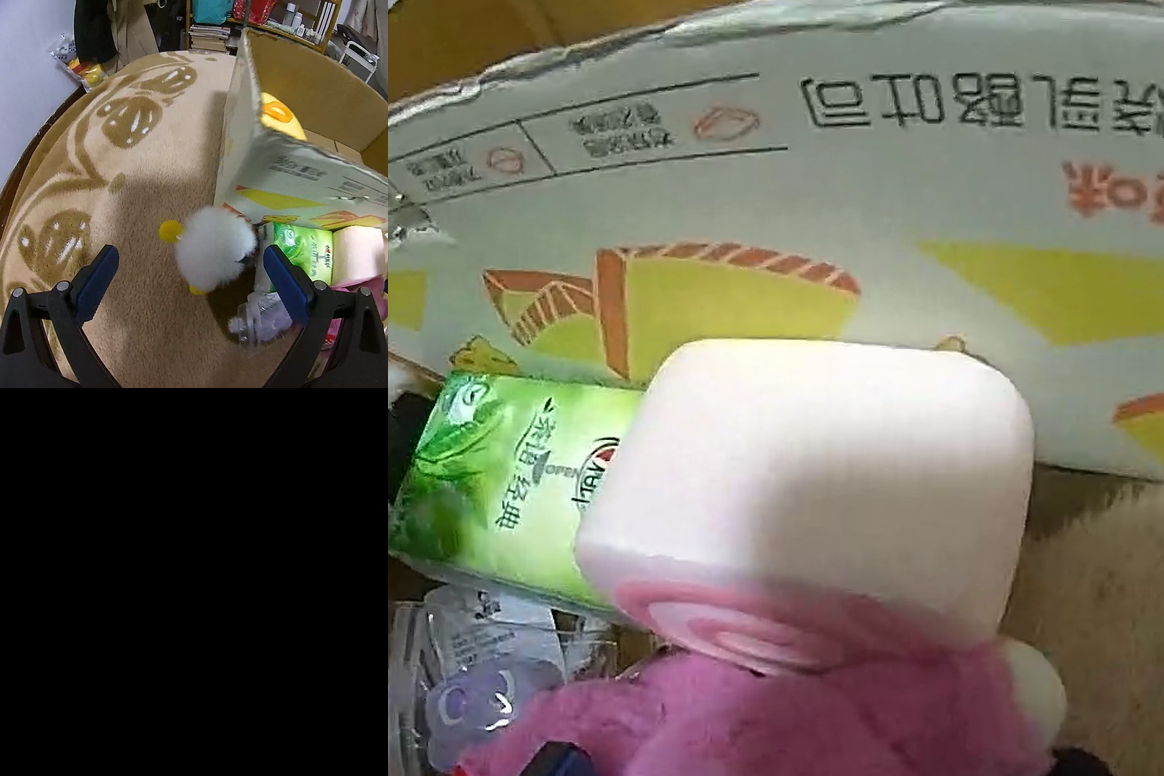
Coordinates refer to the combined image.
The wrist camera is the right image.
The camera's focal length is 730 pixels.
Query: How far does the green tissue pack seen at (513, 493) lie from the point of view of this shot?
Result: 164 mm
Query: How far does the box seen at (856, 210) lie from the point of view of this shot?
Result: 107 mm
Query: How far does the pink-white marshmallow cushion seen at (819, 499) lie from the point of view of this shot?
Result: 118 mm
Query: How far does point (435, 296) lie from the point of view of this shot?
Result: 167 mm
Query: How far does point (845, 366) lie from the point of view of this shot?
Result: 133 mm
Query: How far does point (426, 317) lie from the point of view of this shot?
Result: 180 mm
